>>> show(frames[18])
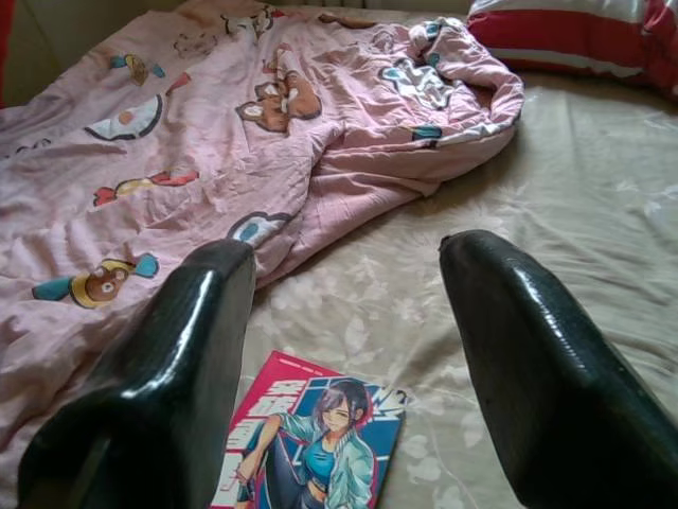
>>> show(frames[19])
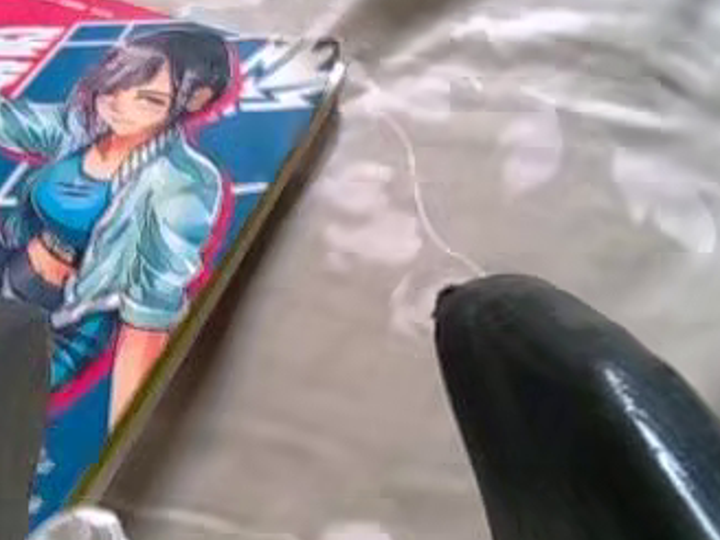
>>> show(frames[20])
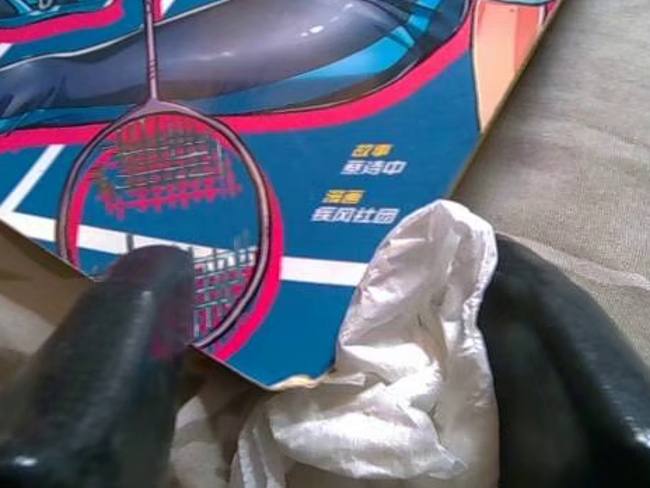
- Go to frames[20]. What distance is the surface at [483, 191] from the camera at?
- 10.9 centimeters, roughly.
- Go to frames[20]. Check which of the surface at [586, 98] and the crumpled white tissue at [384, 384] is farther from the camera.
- The surface at [586, 98] is further.
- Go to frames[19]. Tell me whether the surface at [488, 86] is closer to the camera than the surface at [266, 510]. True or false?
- false
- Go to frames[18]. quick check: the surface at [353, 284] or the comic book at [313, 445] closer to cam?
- It's the comic book at [313, 445].
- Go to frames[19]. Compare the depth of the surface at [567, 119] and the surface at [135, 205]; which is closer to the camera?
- I'd say the surface at [135, 205].
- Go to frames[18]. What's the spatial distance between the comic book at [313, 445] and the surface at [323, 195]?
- Approximately 32.9 centimeters.
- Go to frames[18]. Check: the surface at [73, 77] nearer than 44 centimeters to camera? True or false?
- false
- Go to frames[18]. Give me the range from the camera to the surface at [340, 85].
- Around 83.9 centimeters.
